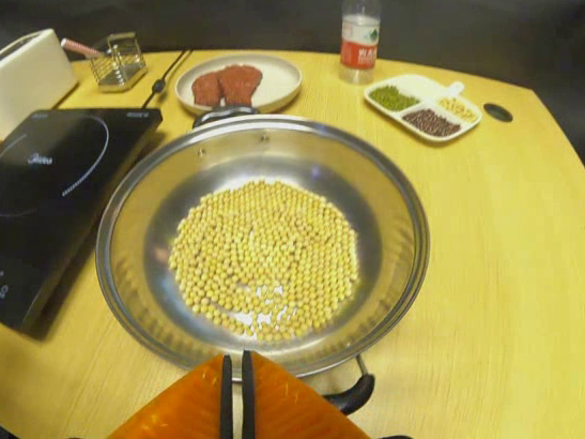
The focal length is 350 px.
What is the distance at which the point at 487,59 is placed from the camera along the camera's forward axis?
0.545 m

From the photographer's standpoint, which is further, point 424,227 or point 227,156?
point 227,156

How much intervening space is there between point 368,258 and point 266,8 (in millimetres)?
583

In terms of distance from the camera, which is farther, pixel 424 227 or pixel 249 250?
pixel 249 250

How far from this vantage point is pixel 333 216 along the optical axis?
13.26 inches

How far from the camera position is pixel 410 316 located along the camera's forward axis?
28.8cm

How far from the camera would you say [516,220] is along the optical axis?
353 mm

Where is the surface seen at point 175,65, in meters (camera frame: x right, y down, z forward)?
(-0.229, -0.365, 0.614)

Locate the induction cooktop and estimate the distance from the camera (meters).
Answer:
(37, 203), 0.300 meters

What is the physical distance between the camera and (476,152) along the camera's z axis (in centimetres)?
43.0

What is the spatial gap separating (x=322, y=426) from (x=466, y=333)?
0.243 meters

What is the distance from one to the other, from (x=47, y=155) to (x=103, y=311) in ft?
0.816

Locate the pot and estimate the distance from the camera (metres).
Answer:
(262, 243), 0.320 metres

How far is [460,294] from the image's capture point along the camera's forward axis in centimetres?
29.8

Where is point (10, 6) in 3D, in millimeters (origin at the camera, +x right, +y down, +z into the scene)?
(-615, -574, 428)

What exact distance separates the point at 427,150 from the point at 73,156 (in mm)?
462

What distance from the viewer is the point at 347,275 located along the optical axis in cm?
30.2

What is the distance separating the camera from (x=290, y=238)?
325mm

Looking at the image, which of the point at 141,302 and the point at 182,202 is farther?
the point at 182,202

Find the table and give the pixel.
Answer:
(526, 252)
